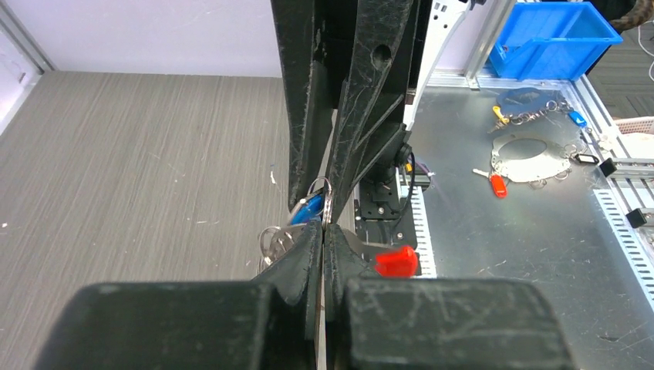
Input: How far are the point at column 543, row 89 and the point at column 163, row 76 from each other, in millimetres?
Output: 895
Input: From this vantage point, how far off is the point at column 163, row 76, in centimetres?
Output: 76.7
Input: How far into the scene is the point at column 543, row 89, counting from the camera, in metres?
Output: 0.788
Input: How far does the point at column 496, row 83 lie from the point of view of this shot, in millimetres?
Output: 793
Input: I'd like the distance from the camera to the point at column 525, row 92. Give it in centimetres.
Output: 77.9
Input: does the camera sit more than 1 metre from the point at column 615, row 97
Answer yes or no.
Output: yes
